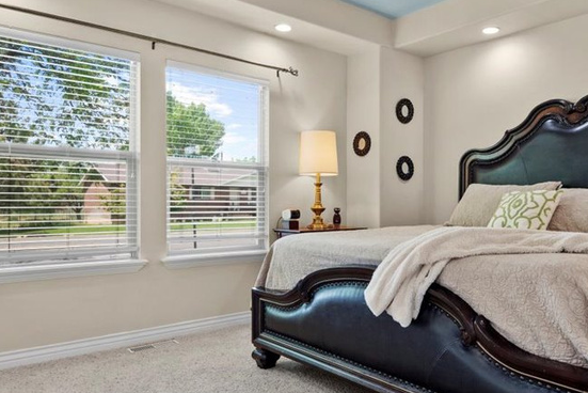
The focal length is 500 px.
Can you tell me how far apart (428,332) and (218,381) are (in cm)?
136

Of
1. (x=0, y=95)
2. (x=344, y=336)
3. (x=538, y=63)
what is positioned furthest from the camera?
(x=538, y=63)

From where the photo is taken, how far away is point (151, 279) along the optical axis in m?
3.75

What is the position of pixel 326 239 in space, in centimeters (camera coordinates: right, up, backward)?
(19, -24, -278)

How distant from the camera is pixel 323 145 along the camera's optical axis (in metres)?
4.24

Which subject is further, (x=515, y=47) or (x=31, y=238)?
(x=515, y=47)

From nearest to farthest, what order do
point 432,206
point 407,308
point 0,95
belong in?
1. point 407,308
2. point 0,95
3. point 432,206

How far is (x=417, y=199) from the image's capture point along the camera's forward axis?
15.7 ft

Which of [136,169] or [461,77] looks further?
[461,77]

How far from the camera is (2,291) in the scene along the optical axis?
324 centimetres

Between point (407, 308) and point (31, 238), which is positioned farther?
point (31, 238)

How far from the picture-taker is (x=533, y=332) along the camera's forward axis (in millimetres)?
1640

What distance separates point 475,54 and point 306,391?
3.27m

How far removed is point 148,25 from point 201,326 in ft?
7.36

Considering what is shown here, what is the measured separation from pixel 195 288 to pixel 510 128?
2849mm

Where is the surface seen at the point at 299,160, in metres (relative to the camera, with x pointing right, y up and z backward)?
(0.07, 0.32, -4.48)

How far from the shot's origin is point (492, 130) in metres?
4.20

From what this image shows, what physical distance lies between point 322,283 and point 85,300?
1.76 meters

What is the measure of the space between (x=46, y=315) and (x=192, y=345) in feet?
2.99

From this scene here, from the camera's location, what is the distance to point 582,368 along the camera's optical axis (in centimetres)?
150

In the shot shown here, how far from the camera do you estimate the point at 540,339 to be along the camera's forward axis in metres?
1.62

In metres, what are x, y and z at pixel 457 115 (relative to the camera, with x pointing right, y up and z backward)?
(1.53, 0.75, -4.52)

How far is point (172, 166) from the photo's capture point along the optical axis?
3872 mm
